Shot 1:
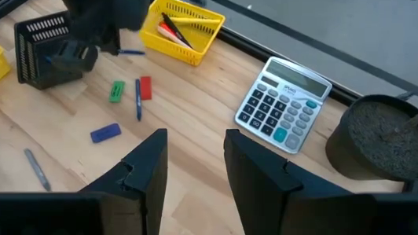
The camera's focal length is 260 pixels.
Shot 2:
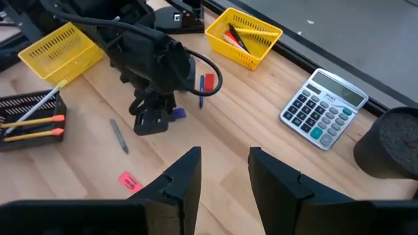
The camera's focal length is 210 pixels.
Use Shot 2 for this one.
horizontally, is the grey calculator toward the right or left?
right
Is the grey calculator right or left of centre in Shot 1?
right
